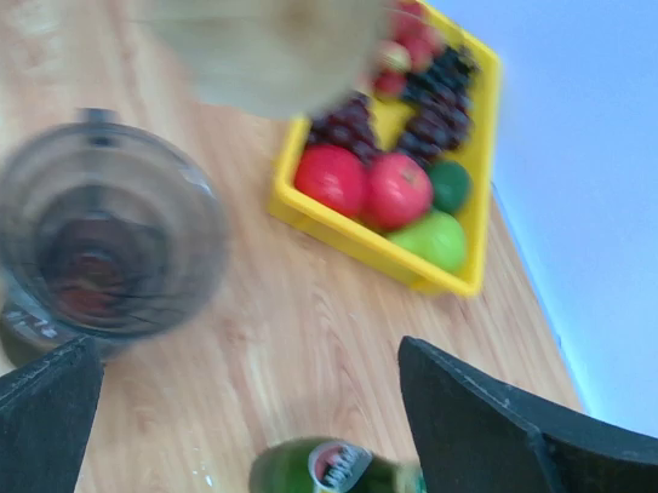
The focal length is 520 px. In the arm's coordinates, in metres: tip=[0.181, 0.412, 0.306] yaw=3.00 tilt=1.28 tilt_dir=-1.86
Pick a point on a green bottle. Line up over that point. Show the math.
Green bottle: at (326, 485)
Going straight down, the gripper lands at: (80, 433)
Error right in the image ≈ 0.141 m
Error up in the image ≈ -0.035 m
Image right, in the arm's axes = (cos(yaw), sin(yaw)) = (cos(3.00), sin(3.00)) = (-0.990, 0.141)
Image up, in the arm's axes = (-sin(yaw), cos(yaw)) = (-0.141, -0.990)
Move = error right × image right + error up × image up = 0.141 × (-0.990, 0.141) + (-0.035) × (-0.141, -0.990) = (-0.135, 0.055) m
Target = tip + move = (0.181, 0.412) + (-0.135, 0.055) = (0.046, 0.467) m
Distance to move = √((-0.135)² + 0.055²) = 0.146 m
Lined up already (within 0.02 m)? 0.146 ≥ 0.02, so no
